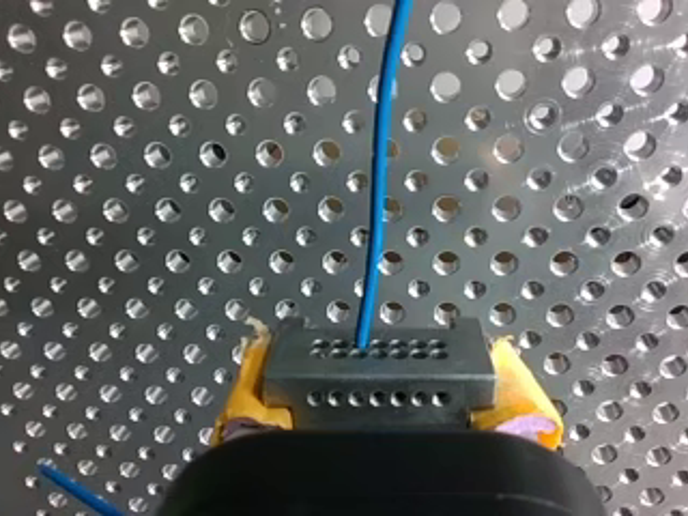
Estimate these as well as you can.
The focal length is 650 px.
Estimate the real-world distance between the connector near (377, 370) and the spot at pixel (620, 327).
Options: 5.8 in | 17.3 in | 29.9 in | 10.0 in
5.8 in
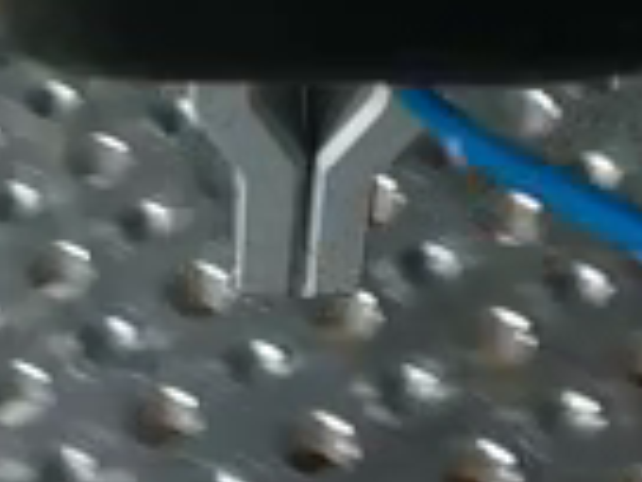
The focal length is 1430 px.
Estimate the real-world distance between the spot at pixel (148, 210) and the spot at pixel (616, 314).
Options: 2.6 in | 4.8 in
2.6 in
